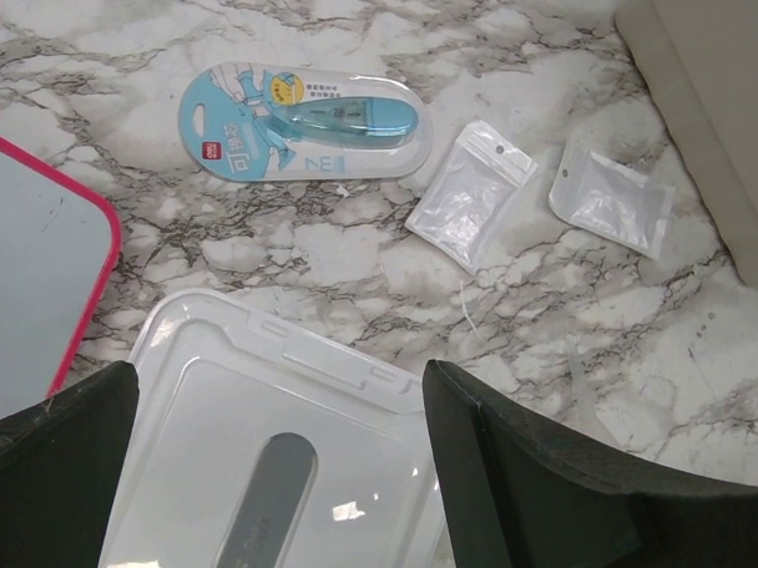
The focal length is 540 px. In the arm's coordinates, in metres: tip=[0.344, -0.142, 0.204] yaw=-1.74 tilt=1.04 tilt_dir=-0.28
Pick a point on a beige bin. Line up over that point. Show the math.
Beige bin: pixel (732, 55)
Going straight down, the gripper lands at: (240, 384)
Gap right in the image ≈ 0.302 m
Gap up in the image ≈ 0.205 m
Image right, in the arm's axes = (cos(yaw), sin(yaw)) = (cos(-1.74), sin(-1.74)) = (-0.168, -0.986)
Image up, in the arm's axes = (-sin(yaw), cos(yaw)) = (0.986, -0.168)
Move = gap right * image right + gap up * image up = 0.302 * (-0.168, -0.986) + 0.205 * (0.986, -0.168) = (0.151, -0.332) m
New position = tip + move = (0.344, -0.142) + (0.151, -0.332) = (0.495, -0.474) m
Distance to move = sqrt(0.151^2 + (-0.332)^2) = 0.365 m
Lined up to begin with (within 0.02 m)? 0.365 >= 0.02, so no
